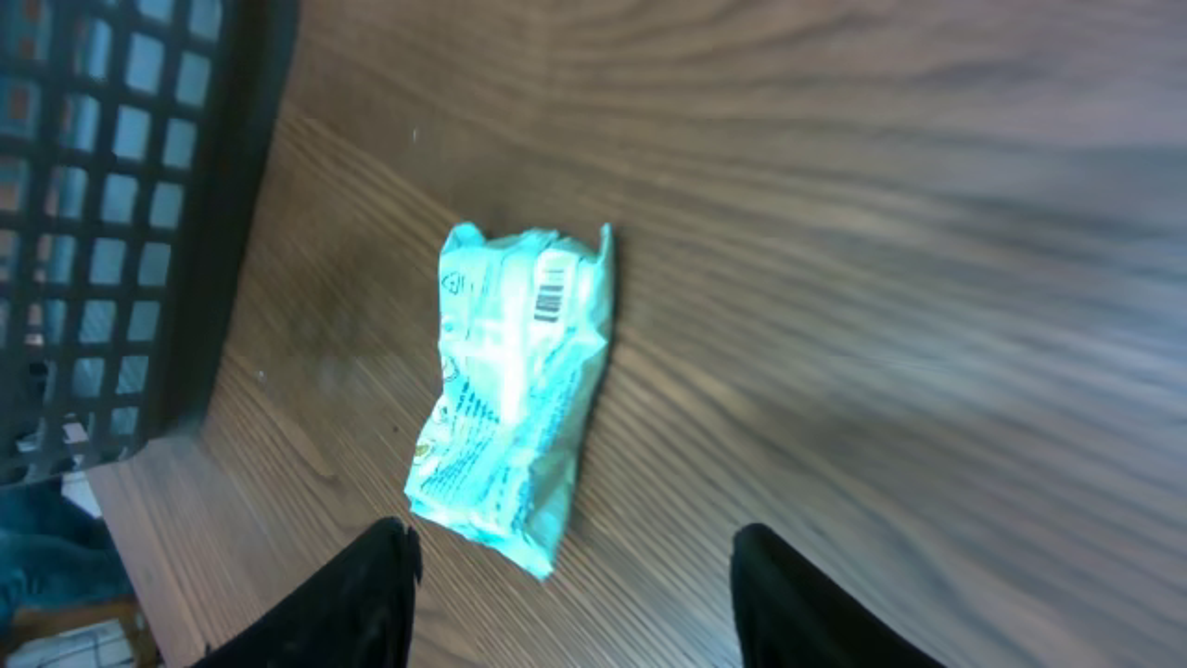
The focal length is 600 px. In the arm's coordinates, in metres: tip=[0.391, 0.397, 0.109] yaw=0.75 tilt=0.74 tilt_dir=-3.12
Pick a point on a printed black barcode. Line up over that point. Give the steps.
Printed black barcode: at (549, 294)
Going straight down, the gripper lands at: (787, 456)
Error right in the image: about -0.075 m
Error up in the image: about 0.053 m
Image right, in the arm's axes = (cos(yaw), sin(yaw)) = (cos(0.75), sin(0.75)) = (0.732, 0.682)
Image up, in the arm's axes = (-sin(yaw), cos(yaw)) = (-0.682, 0.732)
Move = error right * image right + error up * image up = -0.075 * (0.732, 0.682) + 0.053 * (-0.682, 0.732) = (-0.091, -0.012) m
Target = tip + move = (0.391, 0.397) + (-0.091, -0.012) = (0.300, 0.385) m
Length of the move = sqrt((-0.091)^2 + (-0.012)^2) = 0.092 m
Lined up to begin with (within 0.02 m)? 0.092 >= 0.02, so no
